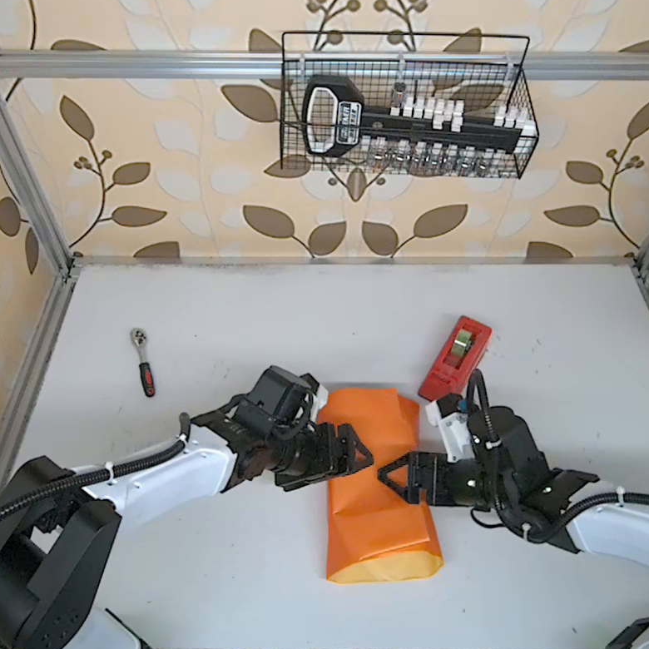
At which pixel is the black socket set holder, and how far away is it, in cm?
(336, 121), 85.7 cm
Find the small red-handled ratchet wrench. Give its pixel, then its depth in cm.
(138, 336), 109.7 cm
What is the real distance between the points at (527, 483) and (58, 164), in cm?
93.4
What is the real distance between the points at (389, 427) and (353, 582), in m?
0.221
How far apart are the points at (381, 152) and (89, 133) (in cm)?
51.1
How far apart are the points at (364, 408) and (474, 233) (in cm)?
47.7
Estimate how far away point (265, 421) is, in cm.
69.9
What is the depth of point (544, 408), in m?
1.008
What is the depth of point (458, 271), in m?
1.209
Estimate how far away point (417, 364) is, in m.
1.057
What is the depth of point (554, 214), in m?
1.171
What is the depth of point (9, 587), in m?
0.453
